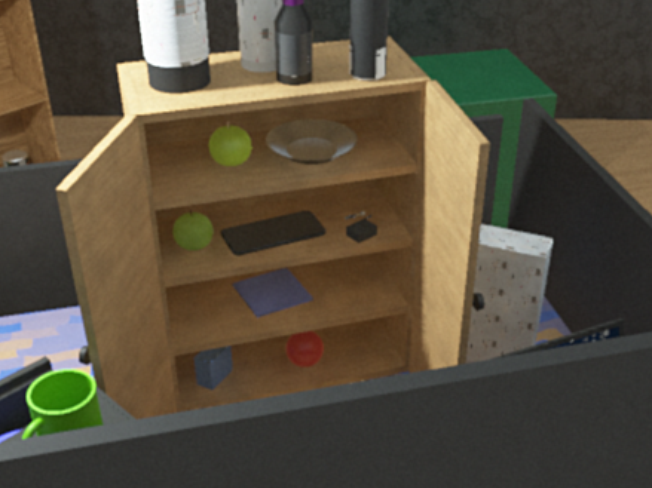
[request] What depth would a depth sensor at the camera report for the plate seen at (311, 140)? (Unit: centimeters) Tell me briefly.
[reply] It's about 147 cm away.
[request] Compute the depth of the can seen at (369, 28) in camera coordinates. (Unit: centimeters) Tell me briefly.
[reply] I'd say 128 cm.
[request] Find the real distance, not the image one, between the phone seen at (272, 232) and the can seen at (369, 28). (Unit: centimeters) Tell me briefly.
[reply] Looks like 37 cm.
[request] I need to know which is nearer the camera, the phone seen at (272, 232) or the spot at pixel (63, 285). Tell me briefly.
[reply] The closer one is the phone seen at (272, 232).
